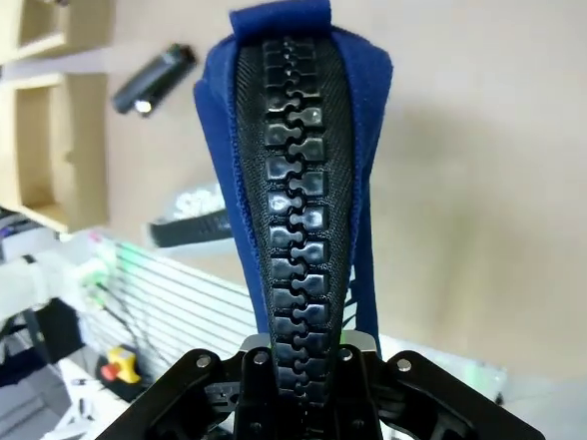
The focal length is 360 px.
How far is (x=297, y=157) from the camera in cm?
7.7

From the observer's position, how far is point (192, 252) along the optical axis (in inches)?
14.89

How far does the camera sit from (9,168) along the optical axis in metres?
0.520

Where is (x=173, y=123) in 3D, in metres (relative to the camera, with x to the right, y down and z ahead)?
(-0.156, -0.126, 0.443)

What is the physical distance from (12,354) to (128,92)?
9.028 feet

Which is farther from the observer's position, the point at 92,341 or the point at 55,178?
the point at 92,341

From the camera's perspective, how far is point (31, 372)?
6.954 feet

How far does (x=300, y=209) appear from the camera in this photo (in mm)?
80

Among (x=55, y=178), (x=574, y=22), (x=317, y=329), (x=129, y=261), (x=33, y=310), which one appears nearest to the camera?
(x=317, y=329)

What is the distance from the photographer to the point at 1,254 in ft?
5.975

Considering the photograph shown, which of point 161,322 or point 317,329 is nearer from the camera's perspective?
point 317,329

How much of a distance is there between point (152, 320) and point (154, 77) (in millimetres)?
586

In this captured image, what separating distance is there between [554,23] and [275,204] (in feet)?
1.156

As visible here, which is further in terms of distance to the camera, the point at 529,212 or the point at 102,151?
the point at 102,151

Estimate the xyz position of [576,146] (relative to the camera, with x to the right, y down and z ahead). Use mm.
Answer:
(269, -71, 266)

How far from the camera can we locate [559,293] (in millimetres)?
301

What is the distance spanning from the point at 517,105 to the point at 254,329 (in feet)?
1.841

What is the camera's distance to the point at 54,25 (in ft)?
1.639

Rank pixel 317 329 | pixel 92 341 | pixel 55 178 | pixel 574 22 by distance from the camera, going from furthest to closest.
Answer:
pixel 92 341, pixel 55 178, pixel 574 22, pixel 317 329

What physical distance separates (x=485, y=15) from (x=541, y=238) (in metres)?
0.223

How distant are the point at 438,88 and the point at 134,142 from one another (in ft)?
1.323

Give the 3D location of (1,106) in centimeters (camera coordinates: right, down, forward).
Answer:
(-55.4, -21.8, 50.5)

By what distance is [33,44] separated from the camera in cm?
41.9
